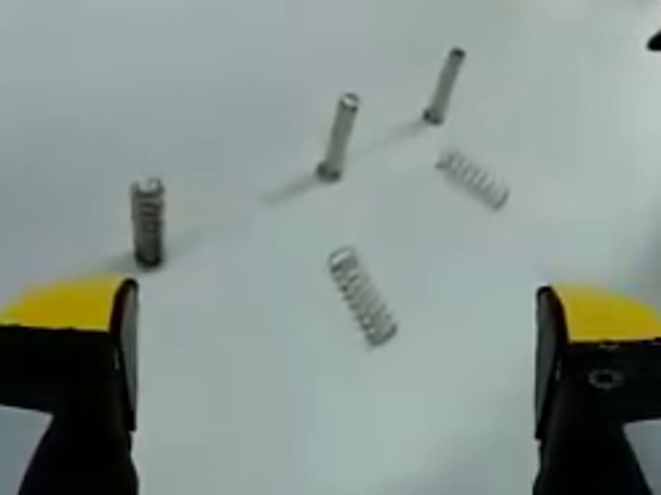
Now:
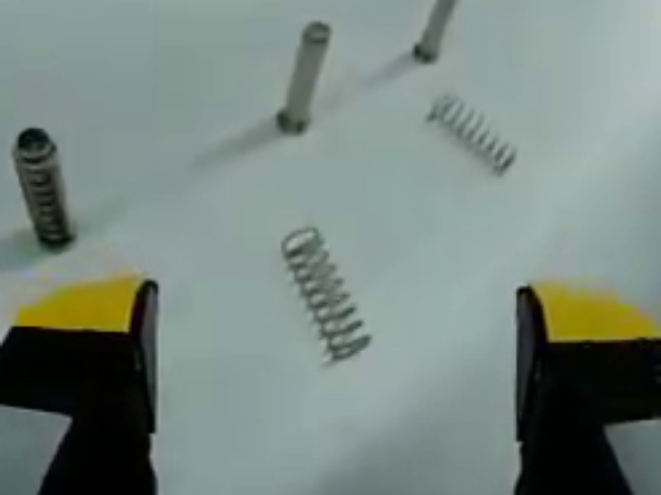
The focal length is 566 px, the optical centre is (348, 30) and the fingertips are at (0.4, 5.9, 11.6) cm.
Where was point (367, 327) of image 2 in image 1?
[396, 319]
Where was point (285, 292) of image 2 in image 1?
[330, 301]
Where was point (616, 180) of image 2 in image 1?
[598, 212]
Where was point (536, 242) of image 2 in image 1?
[531, 261]
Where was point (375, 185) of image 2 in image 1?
[397, 220]
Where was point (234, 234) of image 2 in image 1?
[284, 261]
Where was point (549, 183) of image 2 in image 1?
[543, 216]
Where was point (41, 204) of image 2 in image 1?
[146, 231]
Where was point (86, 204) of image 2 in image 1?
[174, 234]
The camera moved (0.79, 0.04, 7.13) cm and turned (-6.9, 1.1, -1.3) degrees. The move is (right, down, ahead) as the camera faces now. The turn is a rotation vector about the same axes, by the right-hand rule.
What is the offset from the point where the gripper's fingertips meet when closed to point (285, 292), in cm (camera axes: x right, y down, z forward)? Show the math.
Match in image 1: (330, 301)
Lens distortion: too large to triangulate
Depth ≈ 19.9 cm
Right of the camera ≈ -2.4 cm
Down from the camera ≈ 10.1 cm
From the fingertips = (right, down, depth) - fingertips = (-2.4, 10.1, 19.9) - (0.4, 5.9, 11.6) = (-2.8, 4.2, 8.3) cm
Would the fingertips close on that exact spot? no
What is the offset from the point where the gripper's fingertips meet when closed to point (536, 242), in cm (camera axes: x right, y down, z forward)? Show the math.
Match in image 1: (531, 261)
Lens distortion: too large to triangulate
Depth ≈ 24.4 cm
Right of the camera ≈ 8.9 cm
Down from the camera ≈ 10.0 cm
From the fingertips = (right, down, depth) - fingertips = (8.9, 10.0, 24.4) - (0.4, 5.9, 11.6) = (8.5, 4.1, 12.8) cm
Would the fingertips close on that exact spot? no
